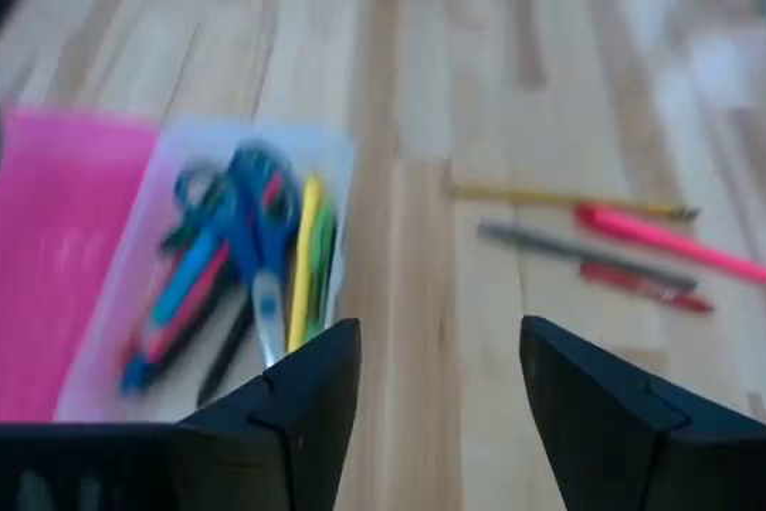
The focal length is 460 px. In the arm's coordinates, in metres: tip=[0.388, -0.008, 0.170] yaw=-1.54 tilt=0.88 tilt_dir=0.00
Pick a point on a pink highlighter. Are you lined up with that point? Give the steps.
Pink highlighter: pixel (602, 219)
Where the gripper would land, going straight down: (408, 449)
Error right in the image ≈ 0.137 m
Error up in the image ≈ 0.150 m
Image right, in the arm's axes = (cos(yaw), sin(yaw)) = (cos(-1.54), sin(-1.54)) = (0.031, -1.000)
Image up, in the arm's axes = (-sin(yaw), cos(yaw)) = (1.000, 0.031)
Move = error right × image right + error up × image up = 0.137 × (0.031, -1.000) + 0.150 × (1.000, 0.031) = (0.154, -0.132) m
Target = tip + move = (0.388, -0.008) + (0.154, -0.132) = (0.542, -0.140) m
Distance to move = √(0.154² + (-0.132)²) = 0.203 m
Lined up (within 0.02 m)? 0.203 ≥ 0.02, so no
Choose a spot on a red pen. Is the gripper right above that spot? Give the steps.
Red pen: pixel (612, 276)
Where the gripper would land, going straight down: (408, 449)
Error right in the image ≈ 0.139 m
Error up in the image ≈ 0.111 m
Image right, in the arm's axes = (cos(yaw), sin(yaw)) = (cos(-1.54), sin(-1.54)) = (0.031, -1.000)
Image up, in the arm's axes = (-sin(yaw), cos(yaw)) = (1.000, 0.031)
Move = error right × image right + error up × image up = 0.139 × (0.031, -1.000) + 0.111 × (1.000, 0.031) = (0.115, -0.136) m
Target = tip + move = (0.388, -0.008) + (0.115, -0.136) = (0.503, -0.144) m
Distance to move = √(0.115² + (-0.136)²) = 0.178 m
Lined up (within 0.02 m)? 0.178 ≥ 0.02, so no
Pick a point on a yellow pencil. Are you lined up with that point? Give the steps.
Yellow pencil: pixel (463, 190)
Where the gripper would land, going straight down: (408, 449)
Error right in the image ≈ 0.042 m
Error up in the image ≈ 0.179 m
Image right, in the arm's axes = (cos(yaw), sin(yaw)) = (cos(-1.54), sin(-1.54)) = (0.031, -1.000)
Image up, in the arm's axes = (-sin(yaw), cos(yaw)) = (1.000, 0.031)
Move = error right × image right + error up × image up = 0.042 × (0.031, -1.000) + 0.179 × (1.000, 0.031) = (0.180, -0.036) m
Target = tip + move = (0.388, -0.008) + (0.180, -0.036) = (0.568, -0.044) m
Distance to move = √(0.180² + (-0.036)²) = 0.184 m
Lined up (within 0.02 m)? 0.184 ≥ 0.02, so no
